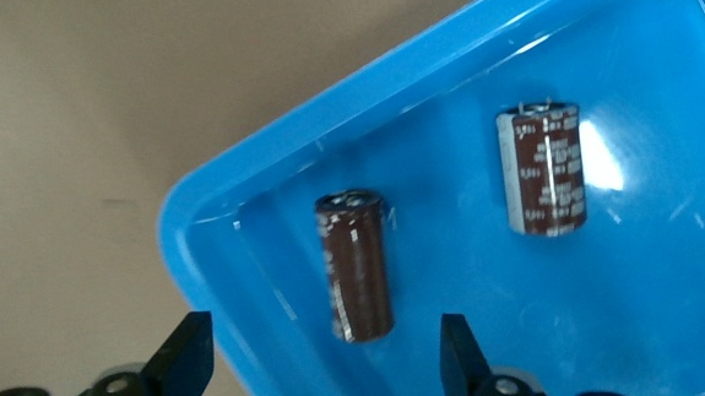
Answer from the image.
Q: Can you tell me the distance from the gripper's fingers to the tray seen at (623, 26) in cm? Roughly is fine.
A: approx. 16cm
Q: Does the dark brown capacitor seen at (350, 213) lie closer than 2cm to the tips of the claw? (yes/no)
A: no
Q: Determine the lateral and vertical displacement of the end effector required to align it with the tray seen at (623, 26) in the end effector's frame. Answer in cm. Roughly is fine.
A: right 11cm, then up 11cm
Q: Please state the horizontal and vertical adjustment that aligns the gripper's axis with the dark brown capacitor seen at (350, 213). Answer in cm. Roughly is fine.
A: right 1cm, then up 4cm
